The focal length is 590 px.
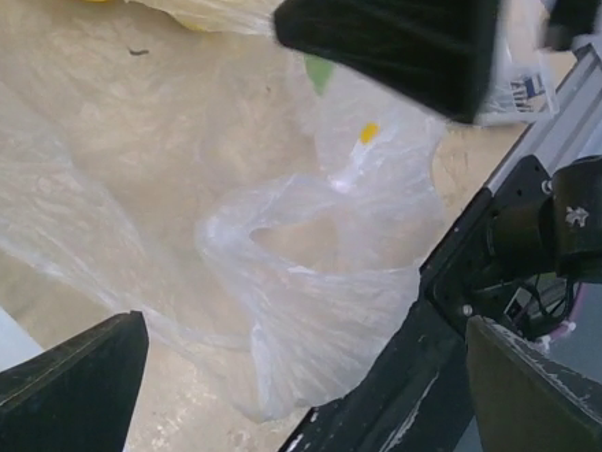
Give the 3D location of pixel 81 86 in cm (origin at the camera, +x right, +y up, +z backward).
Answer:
(-13.4, 8.5, -36.9)

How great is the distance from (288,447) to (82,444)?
29.8cm

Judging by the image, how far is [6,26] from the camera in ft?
1.16

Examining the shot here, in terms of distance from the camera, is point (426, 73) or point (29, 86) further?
point (29, 86)

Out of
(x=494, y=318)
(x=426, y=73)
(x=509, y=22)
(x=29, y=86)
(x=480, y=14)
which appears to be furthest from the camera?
(x=509, y=22)

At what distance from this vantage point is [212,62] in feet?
1.37

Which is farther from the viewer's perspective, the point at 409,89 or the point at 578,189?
the point at 578,189

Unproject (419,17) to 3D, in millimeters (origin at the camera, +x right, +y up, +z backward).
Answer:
(34, 60, -167)

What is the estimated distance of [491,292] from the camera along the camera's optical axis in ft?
1.62

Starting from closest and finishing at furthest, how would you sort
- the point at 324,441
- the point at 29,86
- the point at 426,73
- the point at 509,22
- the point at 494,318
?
1. the point at 426,73
2. the point at 29,86
3. the point at 324,441
4. the point at 494,318
5. the point at 509,22

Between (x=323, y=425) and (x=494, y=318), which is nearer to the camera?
(x=323, y=425)

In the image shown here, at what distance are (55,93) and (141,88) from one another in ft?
0.17

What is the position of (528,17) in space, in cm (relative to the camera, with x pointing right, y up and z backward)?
(23.1, 21.1, -58.2)

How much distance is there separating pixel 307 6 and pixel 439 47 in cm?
4.7

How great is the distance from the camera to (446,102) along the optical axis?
0.562ft

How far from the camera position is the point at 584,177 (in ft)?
1.32

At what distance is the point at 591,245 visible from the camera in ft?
1.28

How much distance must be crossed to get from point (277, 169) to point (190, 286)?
0.350 feet

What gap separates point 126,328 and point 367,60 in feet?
0.36

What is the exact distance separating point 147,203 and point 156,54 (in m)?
0.10

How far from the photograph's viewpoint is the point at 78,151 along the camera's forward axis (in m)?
0.36

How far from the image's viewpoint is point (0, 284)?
1.072 ft

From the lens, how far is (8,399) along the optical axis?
0.298ft
